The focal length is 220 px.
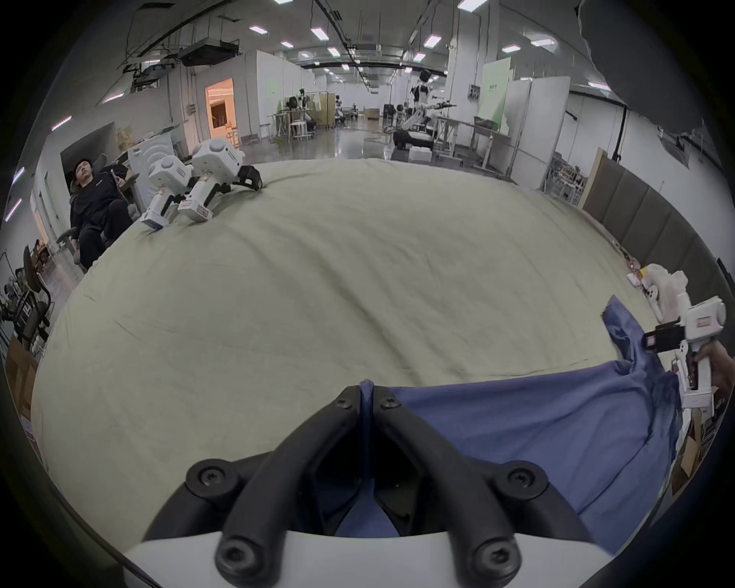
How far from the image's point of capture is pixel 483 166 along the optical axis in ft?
9.424

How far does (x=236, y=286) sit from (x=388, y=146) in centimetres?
422.0

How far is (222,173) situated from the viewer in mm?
390

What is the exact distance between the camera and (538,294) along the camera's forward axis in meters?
0.276

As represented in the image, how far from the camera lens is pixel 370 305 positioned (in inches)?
9.69

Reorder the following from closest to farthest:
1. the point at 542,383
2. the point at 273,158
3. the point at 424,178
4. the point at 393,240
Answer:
1. the point at 542,383
2. the point at 393,240
3. the point at 424,178
4. the point at 273,158

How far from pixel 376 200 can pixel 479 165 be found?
3.812 m

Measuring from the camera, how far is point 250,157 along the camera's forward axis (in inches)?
126.65

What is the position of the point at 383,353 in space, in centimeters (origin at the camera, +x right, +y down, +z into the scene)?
(1.4, 5.7, 20.5)

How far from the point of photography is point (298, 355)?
0.197 metres

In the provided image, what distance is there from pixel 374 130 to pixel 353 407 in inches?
251.23

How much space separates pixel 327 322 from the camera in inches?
8.88

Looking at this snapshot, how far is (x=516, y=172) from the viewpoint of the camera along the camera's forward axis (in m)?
2.370

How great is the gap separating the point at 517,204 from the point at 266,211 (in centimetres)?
72.8

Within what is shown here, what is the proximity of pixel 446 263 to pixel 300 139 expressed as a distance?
5354 mm

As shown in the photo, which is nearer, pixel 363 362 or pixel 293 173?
pixel 363 362

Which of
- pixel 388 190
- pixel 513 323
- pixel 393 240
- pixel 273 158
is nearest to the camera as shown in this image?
pixel 513 323

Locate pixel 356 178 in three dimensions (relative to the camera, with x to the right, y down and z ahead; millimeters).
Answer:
(-33, -330, 561)

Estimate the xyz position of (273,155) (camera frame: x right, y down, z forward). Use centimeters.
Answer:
(-168.0, -247.3, 313.3)

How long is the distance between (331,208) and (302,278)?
211mm

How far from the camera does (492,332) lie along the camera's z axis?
0.744 feet

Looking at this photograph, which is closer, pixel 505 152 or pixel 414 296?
pixel 414 296

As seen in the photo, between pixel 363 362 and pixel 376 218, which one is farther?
pixel 376 218
